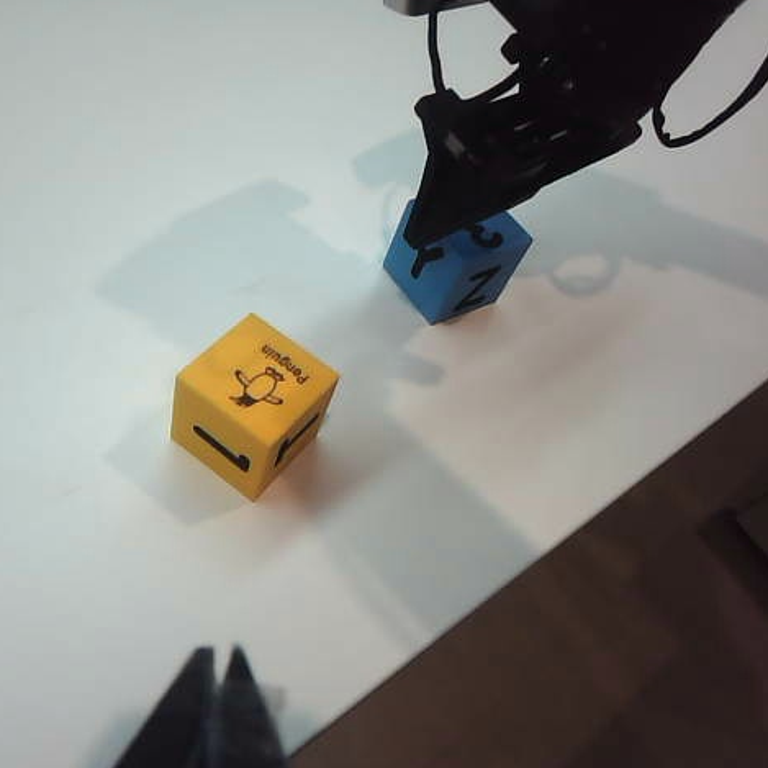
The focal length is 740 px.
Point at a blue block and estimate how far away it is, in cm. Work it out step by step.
Pixel: (462, 271)
Edges: (393, 237), (505, 283)
Size in pixels = √((505 − 393)² + (283 − 237)²) = 121 px
Actual size ≈ 6.8 cm
Distance from the camera = focal length × actual size ÷ size in pixels = 740 × 6.8 ÷ 121 = 41.6 cm
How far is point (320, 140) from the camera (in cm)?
49.9
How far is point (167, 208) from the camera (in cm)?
43.2
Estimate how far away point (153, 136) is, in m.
0.469
